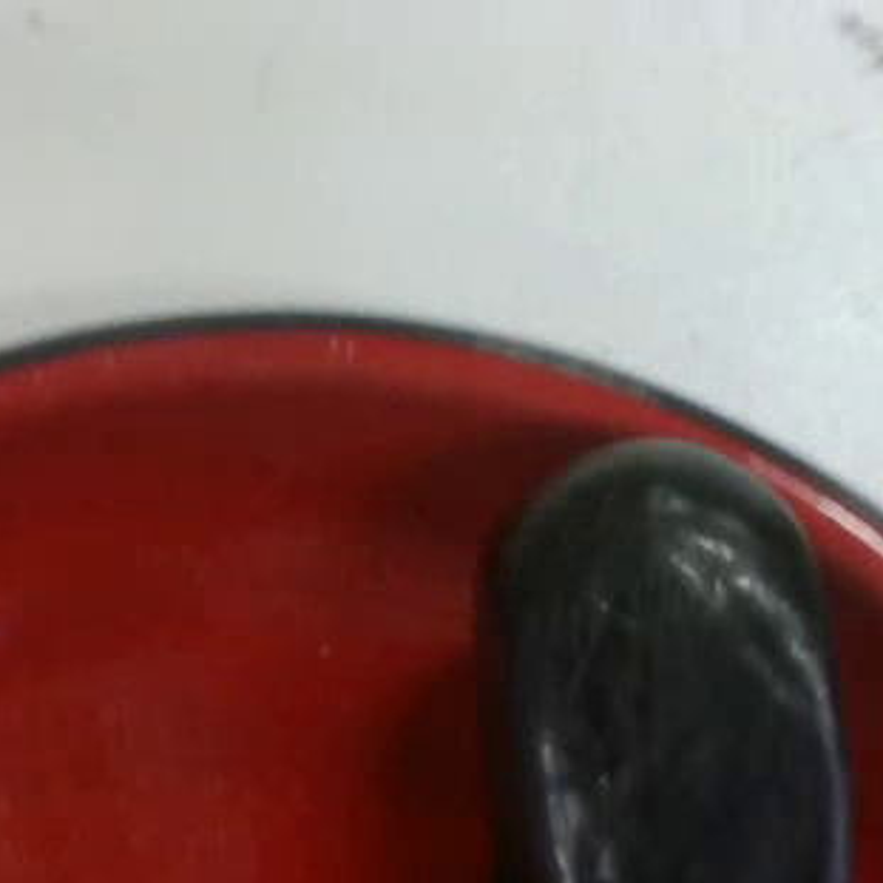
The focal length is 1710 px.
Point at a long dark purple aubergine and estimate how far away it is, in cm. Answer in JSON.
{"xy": [665, 753], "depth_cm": 16.0}
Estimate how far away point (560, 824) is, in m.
0.160
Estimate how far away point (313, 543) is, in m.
0.249
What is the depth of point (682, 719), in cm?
16.0
